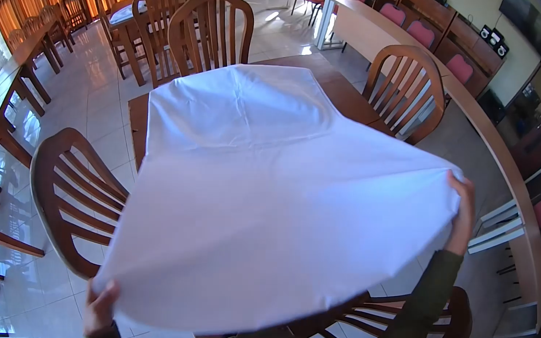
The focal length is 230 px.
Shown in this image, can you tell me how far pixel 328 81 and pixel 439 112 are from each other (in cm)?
53.9

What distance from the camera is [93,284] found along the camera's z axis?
0.632 ft

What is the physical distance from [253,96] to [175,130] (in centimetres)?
31.2

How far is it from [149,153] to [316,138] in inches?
21.92

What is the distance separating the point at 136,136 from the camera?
0.703 m

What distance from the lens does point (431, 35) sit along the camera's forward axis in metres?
1.850

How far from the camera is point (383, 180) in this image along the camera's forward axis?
0.434 m

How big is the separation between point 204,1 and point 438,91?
1077mm

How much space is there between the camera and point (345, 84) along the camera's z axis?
1.003 meters

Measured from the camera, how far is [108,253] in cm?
25.0

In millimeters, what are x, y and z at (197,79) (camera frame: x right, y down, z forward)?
(-290, -367, 827)

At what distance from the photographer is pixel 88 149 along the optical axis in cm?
53.9

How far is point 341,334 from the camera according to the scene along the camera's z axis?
1076 mm

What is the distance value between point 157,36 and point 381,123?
1.711 m

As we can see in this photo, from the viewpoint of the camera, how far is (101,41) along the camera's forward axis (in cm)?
306.5

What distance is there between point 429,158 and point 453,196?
137mm

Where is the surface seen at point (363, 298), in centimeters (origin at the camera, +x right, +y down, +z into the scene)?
(41.7, 55.6, 80.4)

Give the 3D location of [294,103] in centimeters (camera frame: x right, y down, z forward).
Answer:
(9.1, -25.0, 82.9)
